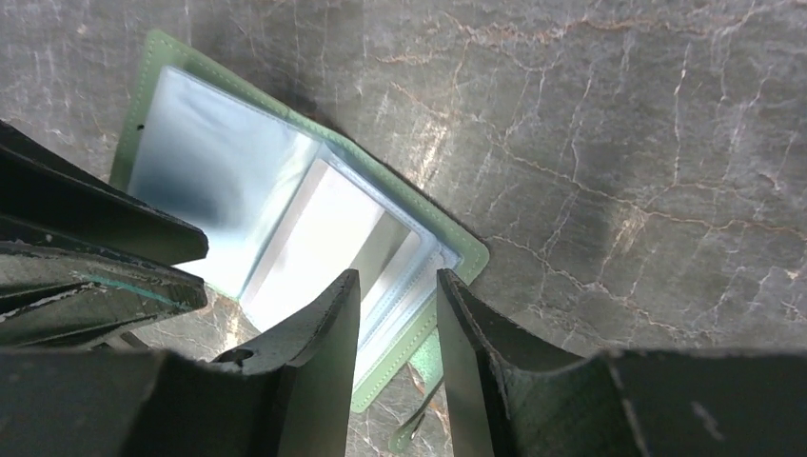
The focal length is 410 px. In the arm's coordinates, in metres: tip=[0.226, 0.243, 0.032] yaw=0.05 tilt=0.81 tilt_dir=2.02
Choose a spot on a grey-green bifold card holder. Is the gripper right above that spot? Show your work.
Grey-green bifold card holder: pixel (227, 161)
Spot straight below the gripper: (420, 263)
Error right in the picture ≈ -0.075 m
Error up in the picture ≈ 0.042 m
Picture right, in the arm's axes = (cos(yaw), sin(yaw)) = (cos(0.05), sin(0.05)) = (0.999, 0.050)
Picture up, in the arm's axes = (-sin(yaw), cos(yaw)) = (-0.050, 0.999)
Move = error right × picture right + error up × picture up = -0.075 × (0.999, 0.050) + 0.042 × (-0.050, 0.999) = (-0.077, 0.038) m
New position = tip + move = (0.226, 0.243) + (-0.077, 0.038) = (0.149, 0.281) m
Distance to move = √((-0.077)² + 0.038²) = 0.086 m
Lined up (within 0.02 m)? 0.086 ≥ 0.02, so no
